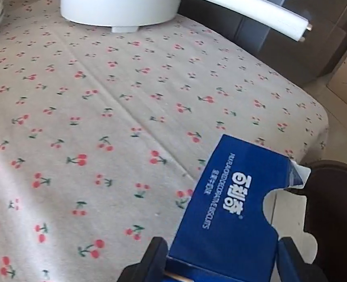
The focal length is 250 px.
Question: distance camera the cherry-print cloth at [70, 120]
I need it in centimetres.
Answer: around 22.2 centimetres

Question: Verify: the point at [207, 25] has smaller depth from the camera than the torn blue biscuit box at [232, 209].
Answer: no

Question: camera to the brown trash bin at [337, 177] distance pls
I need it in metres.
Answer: around 0.293 metres

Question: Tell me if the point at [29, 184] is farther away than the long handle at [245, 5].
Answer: no

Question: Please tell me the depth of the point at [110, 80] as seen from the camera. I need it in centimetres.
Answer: around 27.1 centimetres

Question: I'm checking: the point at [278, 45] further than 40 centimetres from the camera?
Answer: yes

